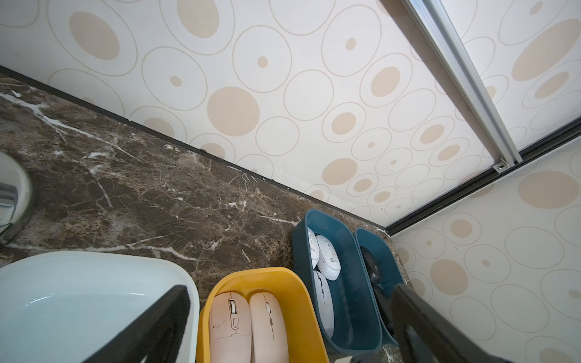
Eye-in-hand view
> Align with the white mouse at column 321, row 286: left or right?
right
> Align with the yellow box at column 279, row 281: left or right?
left
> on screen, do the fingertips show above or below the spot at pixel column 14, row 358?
above
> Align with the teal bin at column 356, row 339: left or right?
right
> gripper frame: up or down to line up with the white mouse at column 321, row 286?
down
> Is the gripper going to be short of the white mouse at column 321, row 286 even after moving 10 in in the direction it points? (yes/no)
no
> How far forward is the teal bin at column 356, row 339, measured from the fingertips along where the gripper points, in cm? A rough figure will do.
15 cm
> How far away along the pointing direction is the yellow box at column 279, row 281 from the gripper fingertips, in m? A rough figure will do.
0.16 m
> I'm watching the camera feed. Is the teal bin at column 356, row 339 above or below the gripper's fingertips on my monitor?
below
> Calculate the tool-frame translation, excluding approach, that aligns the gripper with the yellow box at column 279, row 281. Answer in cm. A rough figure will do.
1 cm left, 20 cm down
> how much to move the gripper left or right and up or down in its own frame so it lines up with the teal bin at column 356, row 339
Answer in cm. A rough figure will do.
13 cm right, 34 cm down
